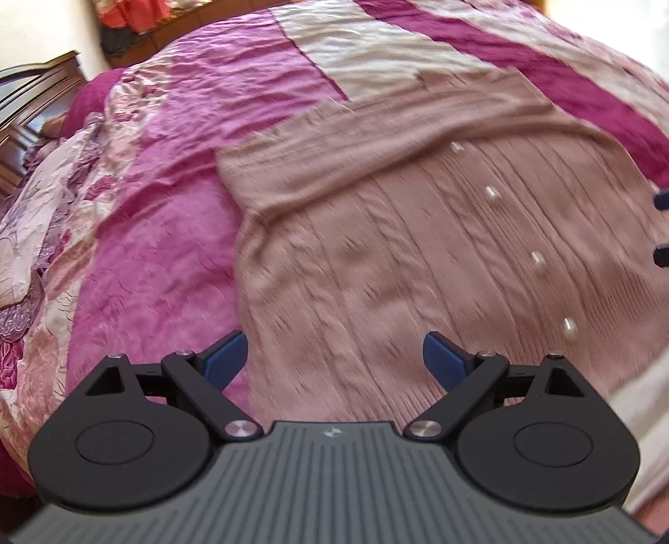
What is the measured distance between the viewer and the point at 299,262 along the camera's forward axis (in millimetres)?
249

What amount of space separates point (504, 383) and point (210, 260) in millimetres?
260

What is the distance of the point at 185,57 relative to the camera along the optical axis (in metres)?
0.878

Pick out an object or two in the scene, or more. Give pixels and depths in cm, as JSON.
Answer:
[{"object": "whole cardigan", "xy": [418, 234], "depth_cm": 24.7}, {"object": "bed", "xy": [167, 218], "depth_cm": 35.3}]

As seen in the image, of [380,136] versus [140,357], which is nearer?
[140,357]

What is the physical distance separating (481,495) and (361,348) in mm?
163

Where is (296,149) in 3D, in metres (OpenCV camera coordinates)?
(-0.043, -0.130, 0.340)

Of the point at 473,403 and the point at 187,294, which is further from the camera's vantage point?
the point at 187,294

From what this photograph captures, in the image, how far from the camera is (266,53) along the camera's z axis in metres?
0.751

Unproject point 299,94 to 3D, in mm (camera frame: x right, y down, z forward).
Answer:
(-62, -293, 487)

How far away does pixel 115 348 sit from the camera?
24.1 centimetres

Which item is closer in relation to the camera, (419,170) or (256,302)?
(256,302)

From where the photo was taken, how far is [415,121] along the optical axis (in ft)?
1.082

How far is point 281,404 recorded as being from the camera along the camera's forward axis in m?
0.180

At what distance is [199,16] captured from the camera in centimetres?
157.4

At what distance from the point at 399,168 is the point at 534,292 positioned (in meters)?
0.172

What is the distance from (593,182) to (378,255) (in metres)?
0.249

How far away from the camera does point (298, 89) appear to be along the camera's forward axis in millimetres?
498
